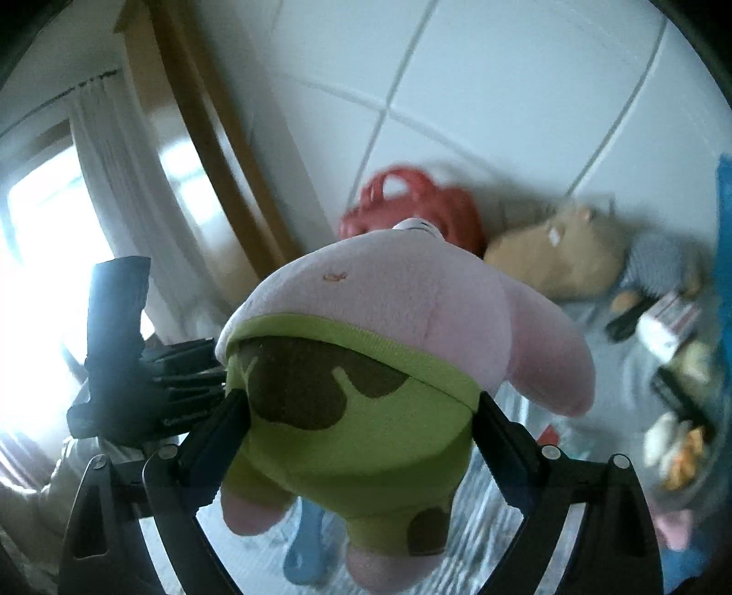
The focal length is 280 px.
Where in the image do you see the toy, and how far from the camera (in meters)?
[366, 302], 0.108 meters

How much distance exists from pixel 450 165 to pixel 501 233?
180 millimetres

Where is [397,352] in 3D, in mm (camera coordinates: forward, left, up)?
(97, -12, -14)

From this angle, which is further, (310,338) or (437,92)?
(437,92)

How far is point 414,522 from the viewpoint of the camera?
87 mm

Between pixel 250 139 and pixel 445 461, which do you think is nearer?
pixel 445 461

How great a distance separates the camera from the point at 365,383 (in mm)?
96

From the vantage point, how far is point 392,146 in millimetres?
547

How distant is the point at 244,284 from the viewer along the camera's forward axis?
92.8cm

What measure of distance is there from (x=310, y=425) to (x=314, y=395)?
11mm

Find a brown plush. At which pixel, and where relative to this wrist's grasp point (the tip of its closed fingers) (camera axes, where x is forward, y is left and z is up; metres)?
[558,261], offset (0.230, -0.309, 0.115)

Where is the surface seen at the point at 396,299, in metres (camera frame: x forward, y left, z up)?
(0.109, -0.014, 0.005)

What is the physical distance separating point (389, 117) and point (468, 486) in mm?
662

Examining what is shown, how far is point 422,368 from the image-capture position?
0.096 meters

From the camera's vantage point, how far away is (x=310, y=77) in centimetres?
50.8

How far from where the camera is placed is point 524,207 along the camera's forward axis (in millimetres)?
473

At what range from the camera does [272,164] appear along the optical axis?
740 millimetres

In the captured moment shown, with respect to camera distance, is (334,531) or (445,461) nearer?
(445,461)
